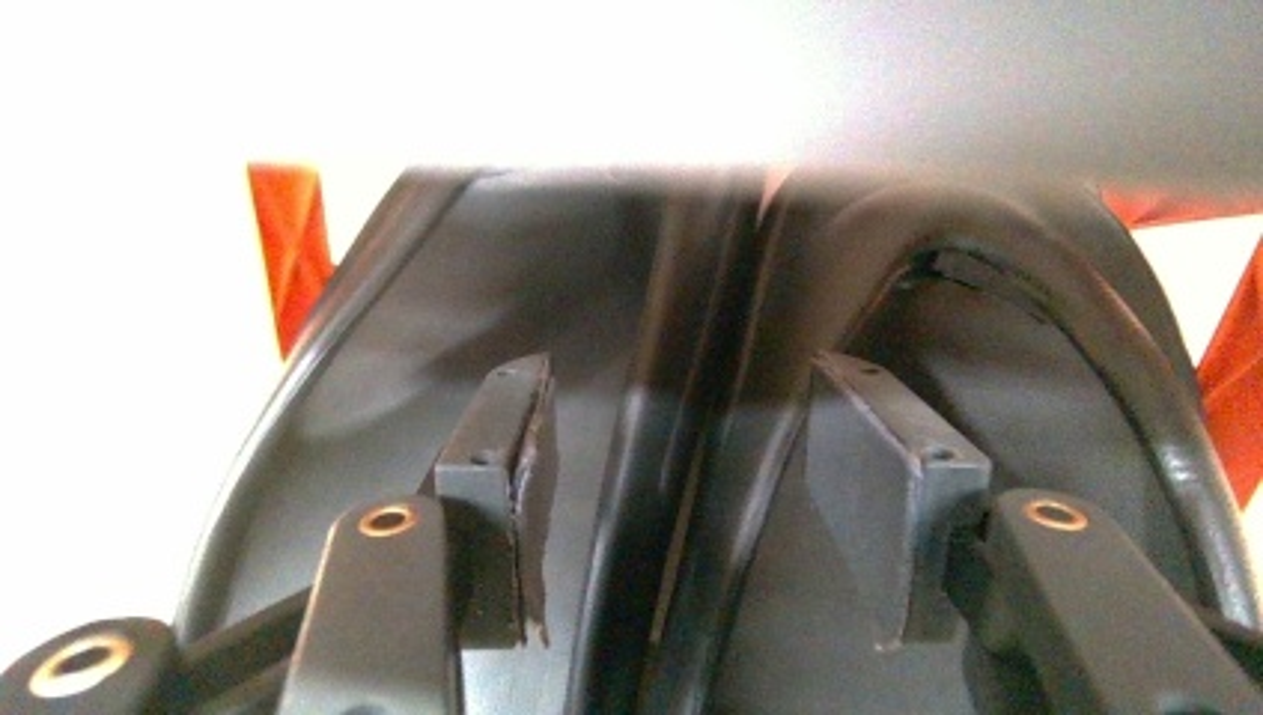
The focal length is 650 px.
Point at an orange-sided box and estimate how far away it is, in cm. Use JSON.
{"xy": [290, 248], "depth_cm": 16.8}
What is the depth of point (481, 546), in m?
0.07
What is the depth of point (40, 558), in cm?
18.1
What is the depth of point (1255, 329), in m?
0.15
